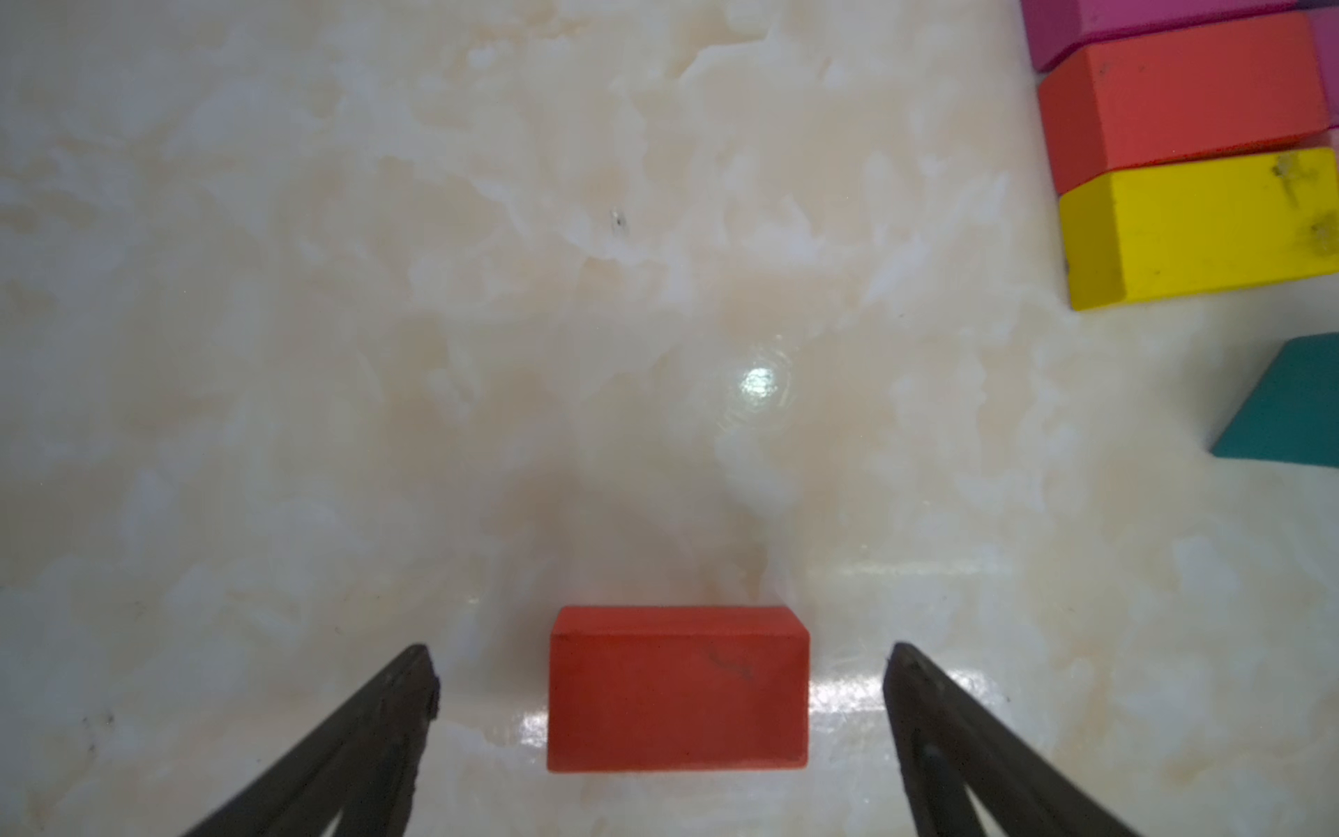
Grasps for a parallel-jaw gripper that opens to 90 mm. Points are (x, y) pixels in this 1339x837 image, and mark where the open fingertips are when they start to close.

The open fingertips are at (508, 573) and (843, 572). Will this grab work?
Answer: No

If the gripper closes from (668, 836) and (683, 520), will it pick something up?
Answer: Yes

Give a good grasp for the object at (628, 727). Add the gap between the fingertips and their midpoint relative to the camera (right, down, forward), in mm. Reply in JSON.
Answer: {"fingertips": [[676, 792], [681, 564]], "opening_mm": 53, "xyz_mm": [4, 63, 117]}

